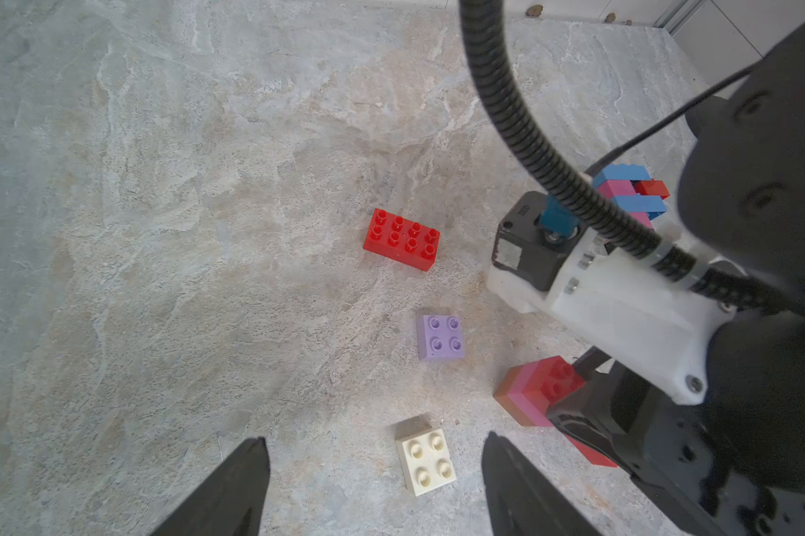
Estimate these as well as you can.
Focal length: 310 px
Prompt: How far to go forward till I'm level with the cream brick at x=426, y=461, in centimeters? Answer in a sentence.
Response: The cream brick at x=426, y=461 lies ahead of the gripper tips, along the gripper axis, by 6.9 centimeters.

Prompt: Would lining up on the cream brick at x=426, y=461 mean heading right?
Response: yep

